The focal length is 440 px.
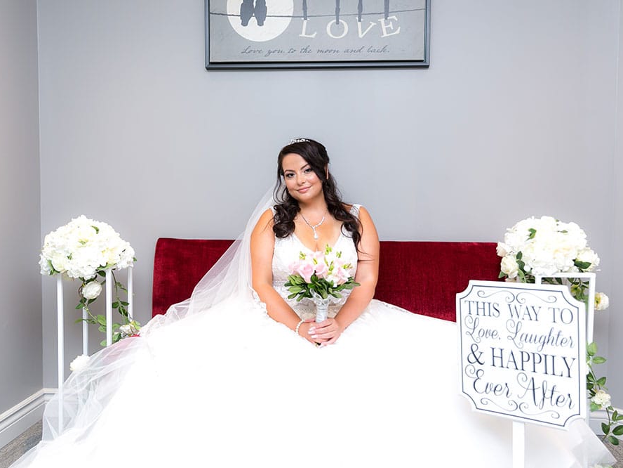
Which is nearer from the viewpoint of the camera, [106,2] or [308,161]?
[308,161]

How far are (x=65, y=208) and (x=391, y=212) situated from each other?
1966 mm

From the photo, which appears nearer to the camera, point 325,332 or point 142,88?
point 325,332

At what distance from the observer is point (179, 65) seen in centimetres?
262

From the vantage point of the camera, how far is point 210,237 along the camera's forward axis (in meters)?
2.66

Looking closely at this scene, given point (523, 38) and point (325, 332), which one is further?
point (523, 38)

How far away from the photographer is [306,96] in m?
2.61

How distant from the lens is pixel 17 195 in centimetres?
246

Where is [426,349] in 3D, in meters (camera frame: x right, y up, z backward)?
(0.45, -0.45, -1.76)

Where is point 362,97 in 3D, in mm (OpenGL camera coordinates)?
(295, 795, -2597)

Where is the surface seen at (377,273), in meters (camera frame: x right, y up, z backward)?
(0.32, -0.19, -2.21)

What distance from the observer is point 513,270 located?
215cm

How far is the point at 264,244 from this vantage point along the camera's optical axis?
213 centimetres

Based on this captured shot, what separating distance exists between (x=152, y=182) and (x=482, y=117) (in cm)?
198

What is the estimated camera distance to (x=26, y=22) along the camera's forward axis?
2527 millimetres

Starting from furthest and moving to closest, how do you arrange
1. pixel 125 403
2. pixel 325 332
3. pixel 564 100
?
pixel 564 100 → pixel 325 332 → pixel 125 403

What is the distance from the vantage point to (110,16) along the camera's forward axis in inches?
103

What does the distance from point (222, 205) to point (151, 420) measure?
1415 mm

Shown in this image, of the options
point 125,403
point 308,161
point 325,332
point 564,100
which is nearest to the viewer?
point 125,403

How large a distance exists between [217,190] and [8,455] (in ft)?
5.70

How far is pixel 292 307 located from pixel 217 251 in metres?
0.63

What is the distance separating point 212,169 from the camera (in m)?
2.65

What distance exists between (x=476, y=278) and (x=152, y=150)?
2.00 meters
